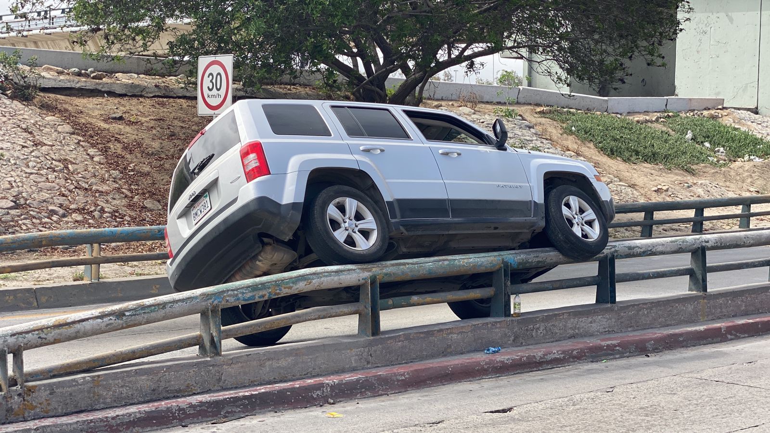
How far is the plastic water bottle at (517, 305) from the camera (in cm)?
702.3
